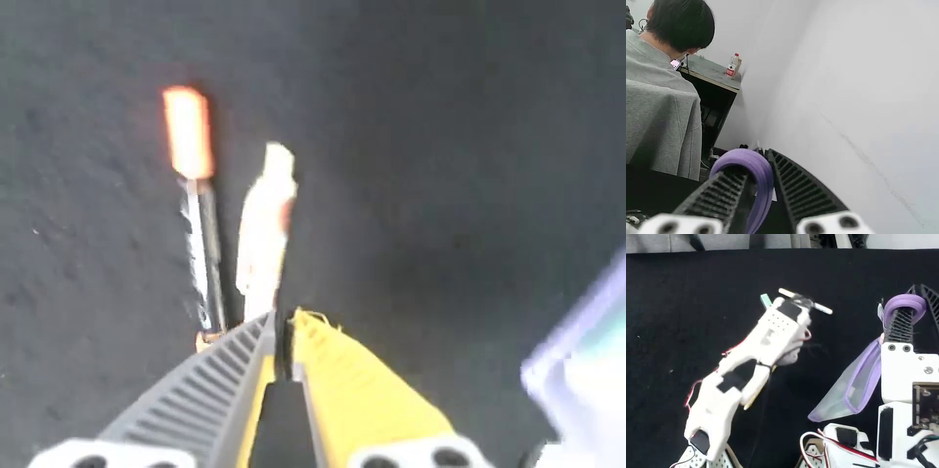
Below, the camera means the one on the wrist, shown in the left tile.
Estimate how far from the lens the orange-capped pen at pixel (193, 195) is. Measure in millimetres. 154
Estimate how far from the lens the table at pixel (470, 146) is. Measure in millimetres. 147
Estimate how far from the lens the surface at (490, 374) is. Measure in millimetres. 201
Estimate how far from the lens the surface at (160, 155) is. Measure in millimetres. 153
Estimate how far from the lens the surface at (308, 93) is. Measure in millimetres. 140
